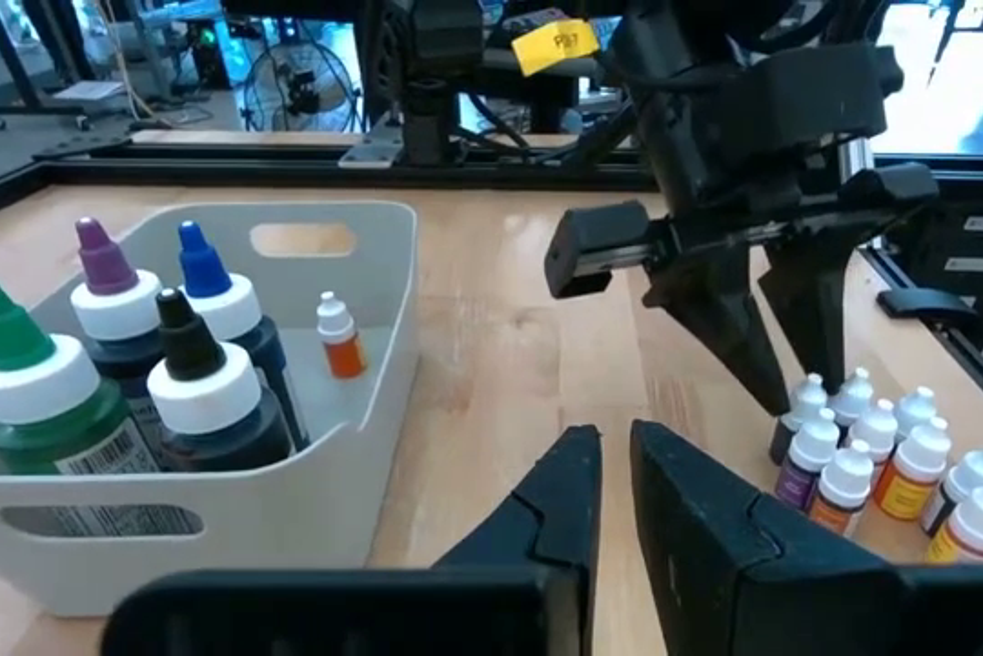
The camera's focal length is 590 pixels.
Left or right of the gripper: the white cap at [30, 394]?
Answer:
Going by the photo, left.
Fingertips: closer than 30 centimetres to the green-tipped food colouring bottle at [62, 430]?
Answer:
yes
Is the small orange bottle at [337, 321] on the left or right of the gripper as seen in the photo?
Answer:
Left, that's it.
If I'm looking through this camera, how far away is the small orange bottle at [337, 321]? A rough figure will do.
Answer:
It's 30 centimetres away.
